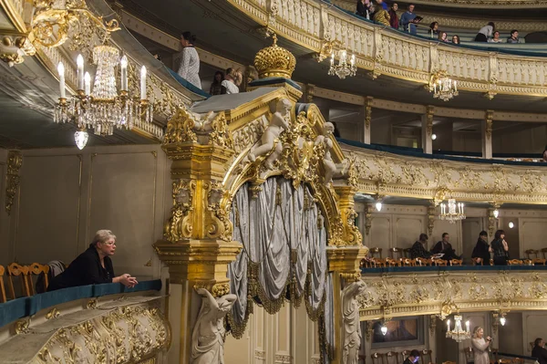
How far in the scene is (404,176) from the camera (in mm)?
17688

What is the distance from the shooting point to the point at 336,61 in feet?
53.2

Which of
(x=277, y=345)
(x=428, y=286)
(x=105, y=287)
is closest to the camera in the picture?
(x=105, y=287)

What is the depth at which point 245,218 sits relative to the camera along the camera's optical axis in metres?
8.66

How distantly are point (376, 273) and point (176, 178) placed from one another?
31.1 feet

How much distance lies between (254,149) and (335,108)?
11.2 metres

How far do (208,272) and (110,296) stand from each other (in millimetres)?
1342

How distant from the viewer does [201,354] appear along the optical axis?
7.50 meters

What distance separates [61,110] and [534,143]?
20845 millimetres

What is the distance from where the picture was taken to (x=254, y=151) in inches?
345

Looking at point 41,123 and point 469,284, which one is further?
point 469,284

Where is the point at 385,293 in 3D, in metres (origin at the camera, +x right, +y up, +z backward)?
(2.89, -2.88, -16.27)

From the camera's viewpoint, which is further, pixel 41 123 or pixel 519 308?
pixel 519 308

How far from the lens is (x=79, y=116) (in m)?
5.28

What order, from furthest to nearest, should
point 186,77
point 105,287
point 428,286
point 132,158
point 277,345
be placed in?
point 428,286
point 277,345
point 186,77
point 132,158
point 105,287

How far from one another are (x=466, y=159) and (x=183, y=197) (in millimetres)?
13344

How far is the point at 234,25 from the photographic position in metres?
13.5

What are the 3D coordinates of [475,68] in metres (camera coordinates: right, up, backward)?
(6.28, 3.52, -19.53)

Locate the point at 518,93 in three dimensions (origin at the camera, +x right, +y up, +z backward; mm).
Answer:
(7671, 2771, -19672)

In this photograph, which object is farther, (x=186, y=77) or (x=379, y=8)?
(x=379, y=8)

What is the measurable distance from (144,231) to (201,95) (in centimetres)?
208

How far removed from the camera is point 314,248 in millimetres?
10383

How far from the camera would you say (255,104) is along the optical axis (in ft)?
28.4
